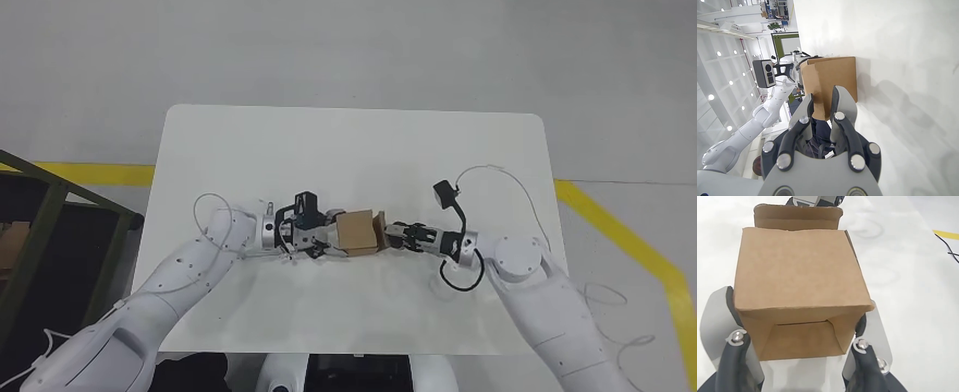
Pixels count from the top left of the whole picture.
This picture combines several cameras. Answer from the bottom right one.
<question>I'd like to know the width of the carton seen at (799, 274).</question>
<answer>7.7 centimeters</answer>
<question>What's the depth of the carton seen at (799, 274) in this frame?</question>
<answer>10.8 centimeters</answer>
